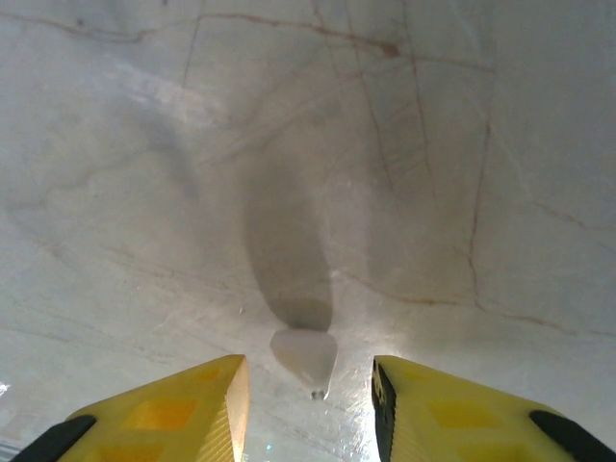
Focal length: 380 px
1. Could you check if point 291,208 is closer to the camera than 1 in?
No.
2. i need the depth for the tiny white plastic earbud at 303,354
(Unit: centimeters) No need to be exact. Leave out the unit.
10
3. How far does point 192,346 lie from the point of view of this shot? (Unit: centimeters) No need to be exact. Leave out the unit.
11
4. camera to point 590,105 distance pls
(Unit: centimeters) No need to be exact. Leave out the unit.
5
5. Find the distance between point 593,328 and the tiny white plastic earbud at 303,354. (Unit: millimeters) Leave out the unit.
66
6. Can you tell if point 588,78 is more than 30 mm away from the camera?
Yes.
